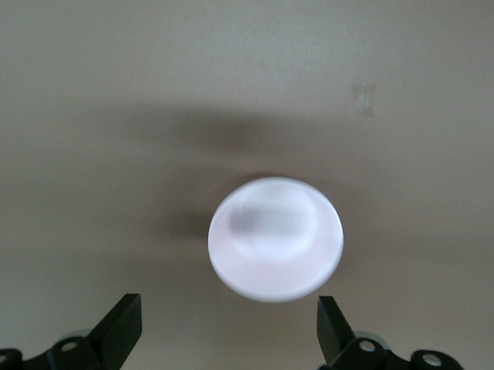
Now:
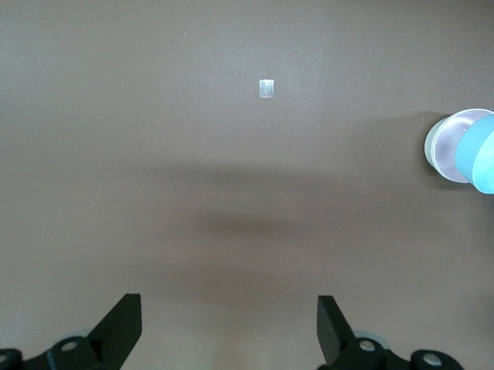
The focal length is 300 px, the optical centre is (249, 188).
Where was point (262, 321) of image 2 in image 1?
out of view
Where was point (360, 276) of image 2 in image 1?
out of view
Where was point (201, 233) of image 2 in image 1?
[226, 343]
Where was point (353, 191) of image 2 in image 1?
[480, 286]
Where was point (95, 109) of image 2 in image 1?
[33, 140]
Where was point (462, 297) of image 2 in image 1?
out of view
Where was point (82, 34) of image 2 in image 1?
out of view
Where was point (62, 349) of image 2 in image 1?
on the gripper
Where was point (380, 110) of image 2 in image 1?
out of view
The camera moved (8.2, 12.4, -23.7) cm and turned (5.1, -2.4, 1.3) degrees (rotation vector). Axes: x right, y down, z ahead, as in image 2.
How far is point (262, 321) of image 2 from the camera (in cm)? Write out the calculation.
In image 1: out of view, so can't triangulate
Depth ≈ 60.3 cm
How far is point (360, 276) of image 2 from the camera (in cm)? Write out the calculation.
In image 1: out of view, so can't triangulate
Depth ≈ 57.4 cm
